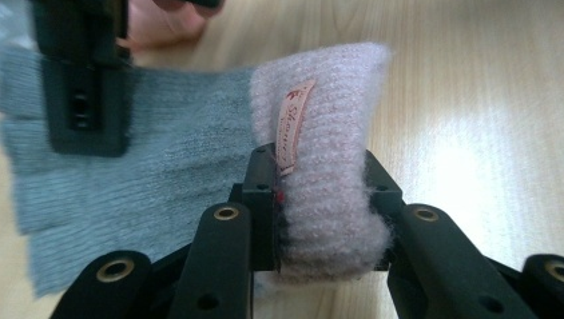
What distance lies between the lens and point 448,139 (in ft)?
0.450

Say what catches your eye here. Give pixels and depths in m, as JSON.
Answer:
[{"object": "grey knitted glove", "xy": [166, 164], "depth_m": 0.134}]

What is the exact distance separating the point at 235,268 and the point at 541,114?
15.7 centimetres

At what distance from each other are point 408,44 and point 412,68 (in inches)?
0.69

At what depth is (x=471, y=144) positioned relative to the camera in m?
0.134

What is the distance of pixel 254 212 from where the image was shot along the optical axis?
0.077m

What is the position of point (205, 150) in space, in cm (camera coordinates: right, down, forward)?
(-3.5, -0.4, 13.2)

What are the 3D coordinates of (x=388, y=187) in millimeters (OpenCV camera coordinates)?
(28, 7, 77)

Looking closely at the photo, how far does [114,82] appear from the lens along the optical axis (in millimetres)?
101

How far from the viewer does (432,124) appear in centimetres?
14.1

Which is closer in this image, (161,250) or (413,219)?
(413,219)

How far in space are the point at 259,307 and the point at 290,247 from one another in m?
0.045

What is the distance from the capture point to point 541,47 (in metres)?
0.147

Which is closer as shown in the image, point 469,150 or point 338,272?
point 338,272

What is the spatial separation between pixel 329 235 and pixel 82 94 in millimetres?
93

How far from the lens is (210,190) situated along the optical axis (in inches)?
4.98

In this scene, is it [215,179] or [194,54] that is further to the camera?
[194,54]

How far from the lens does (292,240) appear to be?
84 millimetres
